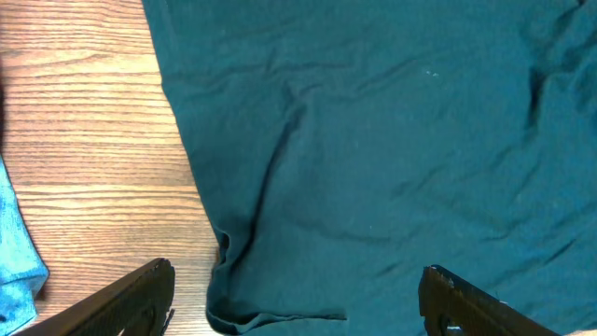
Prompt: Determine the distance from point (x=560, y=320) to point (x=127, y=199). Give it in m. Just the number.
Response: 0.477

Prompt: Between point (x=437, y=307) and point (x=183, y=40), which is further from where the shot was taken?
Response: point (x=183, y=40)

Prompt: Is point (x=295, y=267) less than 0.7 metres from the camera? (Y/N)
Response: Y

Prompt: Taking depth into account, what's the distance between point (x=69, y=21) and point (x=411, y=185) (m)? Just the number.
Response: 0.359

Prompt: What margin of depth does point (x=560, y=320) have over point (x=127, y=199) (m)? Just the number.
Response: 0.049

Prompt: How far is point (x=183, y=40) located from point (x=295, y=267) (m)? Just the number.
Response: 0.243

